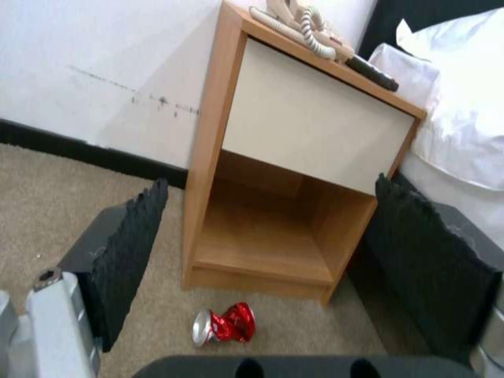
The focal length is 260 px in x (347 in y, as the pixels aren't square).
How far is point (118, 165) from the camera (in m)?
0.769
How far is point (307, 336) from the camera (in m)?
0.625
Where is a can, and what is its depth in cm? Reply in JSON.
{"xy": [226, 324], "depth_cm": 52.1}
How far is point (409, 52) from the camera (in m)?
0.617
